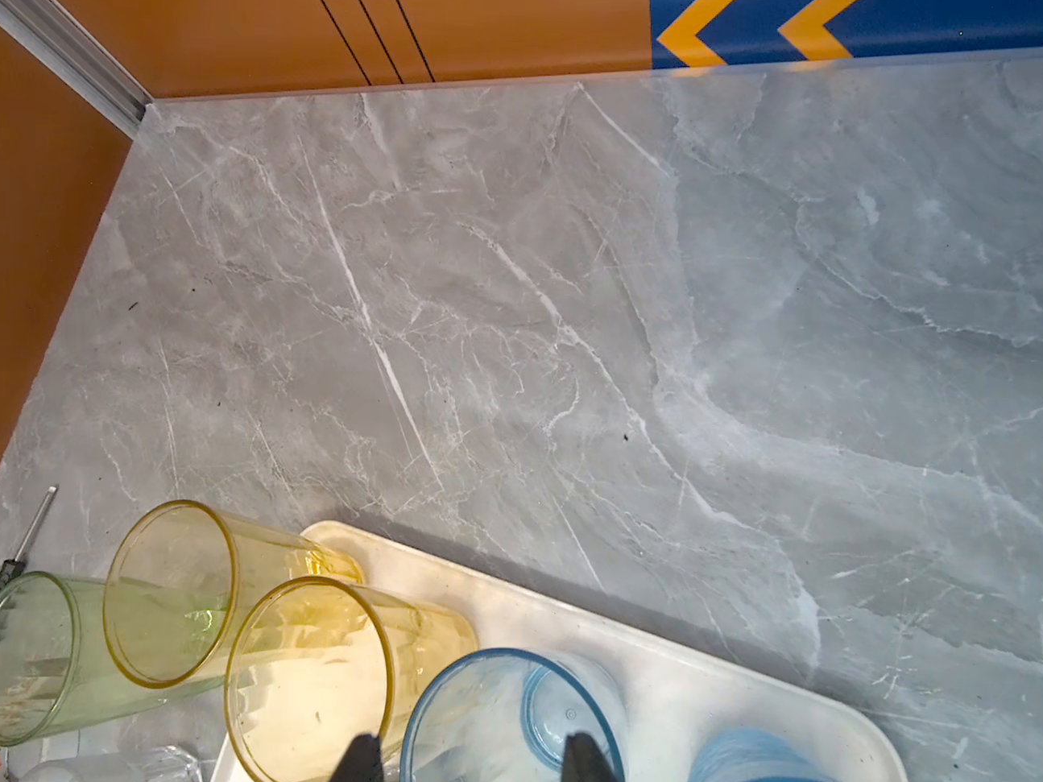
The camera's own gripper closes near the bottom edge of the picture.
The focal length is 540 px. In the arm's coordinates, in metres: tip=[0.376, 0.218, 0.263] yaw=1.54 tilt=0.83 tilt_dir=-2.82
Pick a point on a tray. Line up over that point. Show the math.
Tray: pixel (689, 694)
Where the gripper would land: (579, 694)
Error right in the image ≈ 0.036 m
Error up in the image ≈ -0.013 m
Image right, in the arm's axes = (cos(yaw), sin(yaw)) = (cos(1.54), sin(1.54)) = (0.031, 1.000)
Image up, in the arm's axes = (-sin(yaw), cos(yaw)) = (-1.000, 0.031)
Move = error right × image right + error up × image up = 0.036 × (0.031, 1.000) + (-0.013) × (-1.000, 0.031) = (0.014, 0.036) m
Goal = tip + move = (0.376, 0.218) + (0.014, 0.036) = (0.390, 0.254) m
Distance to move = √(0.014² + 0.036²) = 0.039 m
Already lined up (within 0.02 m)? 0.039 ≥ 0.02, so no
